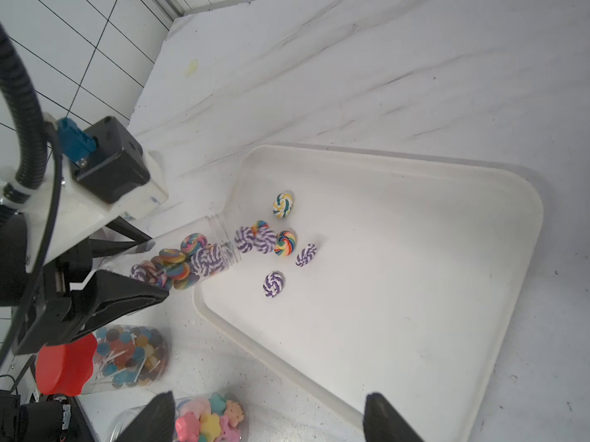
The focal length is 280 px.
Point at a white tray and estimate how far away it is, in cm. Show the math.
Position in the image: (388, 319)
Endpoints: (318, 398), (405, 158)
Apparent size = sqrt((405 - 318)^2 + (398 - 158)^2) = 255 px
Real size ≈ 22.8 cm
Depth = focal length * real size / apparent size = 280 * 22.8 / 255 = 25.0 cm
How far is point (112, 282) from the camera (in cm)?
19.1
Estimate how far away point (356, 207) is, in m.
0.284
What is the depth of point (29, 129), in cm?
10.6
